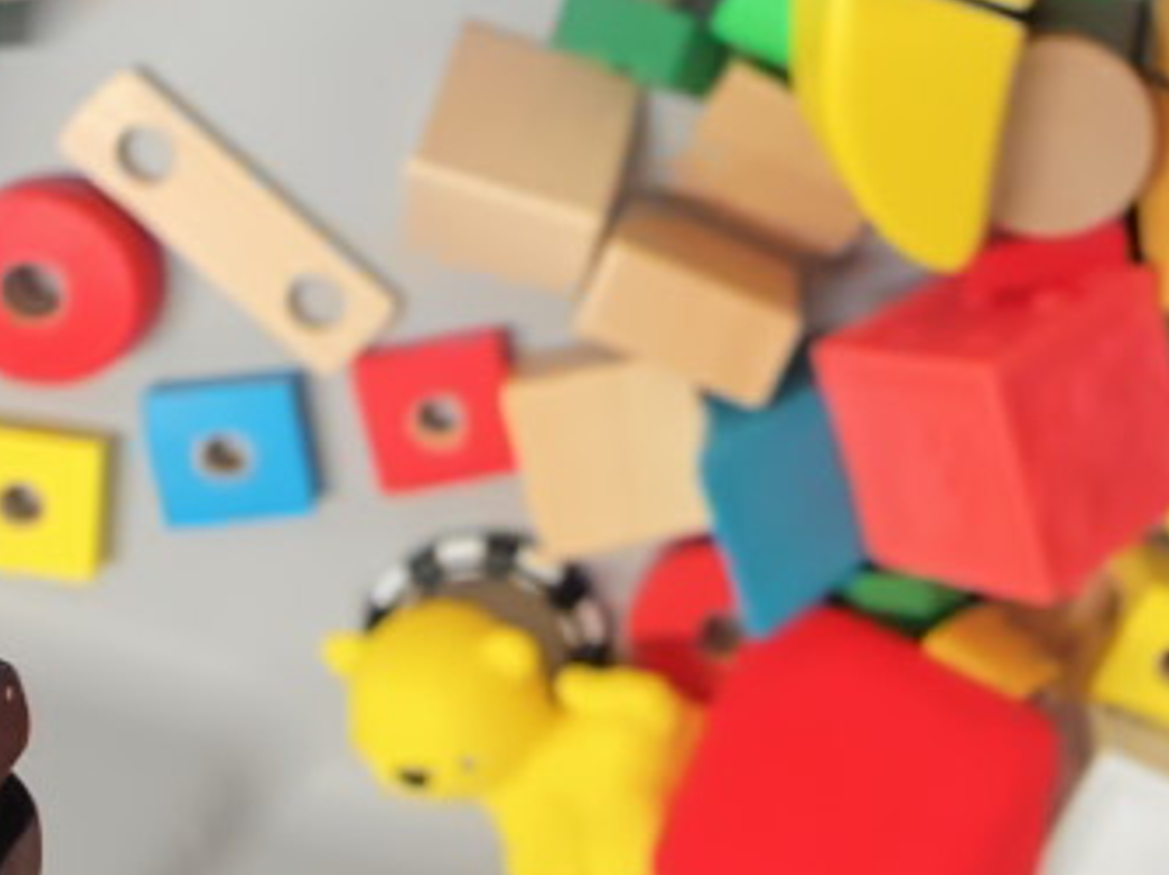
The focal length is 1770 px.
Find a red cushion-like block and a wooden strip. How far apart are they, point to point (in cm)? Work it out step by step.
Red cushion-like block: at (852, 813), depth ≈ 37.7 cm
Wooden strip: at (232, 218), depth ≈ 41.3 cm
Difference across the image ≈ 19.1 cm
Depth difference = 41.3 - 37.7 = 3.6 cm
Distance = √(difference across the image² + depth difference²) = √(19.1² + 3.6²) = 19.4 cm
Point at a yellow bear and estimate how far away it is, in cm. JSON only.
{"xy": [505, 726], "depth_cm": 41.1}
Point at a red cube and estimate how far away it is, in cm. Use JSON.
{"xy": [1009, 421], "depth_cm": 35.5}
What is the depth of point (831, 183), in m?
0.39
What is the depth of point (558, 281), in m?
0.41
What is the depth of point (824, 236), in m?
0.41
